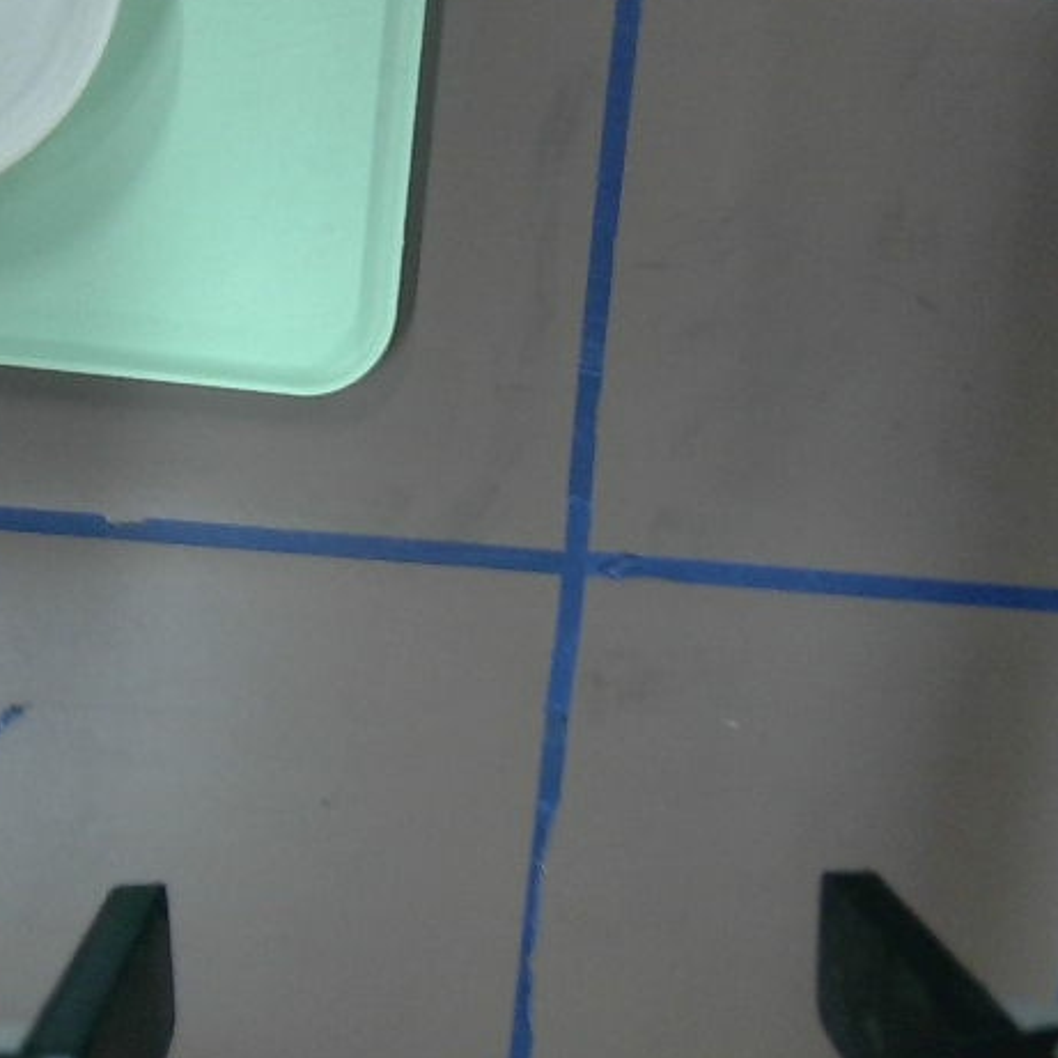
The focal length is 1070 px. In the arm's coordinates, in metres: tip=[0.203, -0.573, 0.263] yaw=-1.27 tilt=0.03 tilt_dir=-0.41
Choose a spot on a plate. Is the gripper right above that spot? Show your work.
Plate: at (24, 40)
Going straight down, the gripper lands at: (430, 609)
Error right in the picture ≈ -0.148 m
Error up in the picture ≈ 0.220 m
Picture right, in the arm's axes = (cos(yaw), sin(yaw)) = (cos(-1.27), sin(-1.27)) = (0.296, -0.955)
Picture up, in the arm's axes = (-sin(yaw), cos(yaw)) = (0.955, 0.296)
Move = error right · picture right + error up · picture up = -0.148 · (0.296, -0.955) + 0.220 · (0.955, 0.296) = (0.166, 0.206) m
Goal = tip + move = (0.203, -0.573) + (0.166, 0.206) = (0.369, -0.367) m
Length of the move = √(0.166² + 0.206²) = 0.265 m
Lined up (within 0.02 m)? 0.265 ≥ 0.02, so no
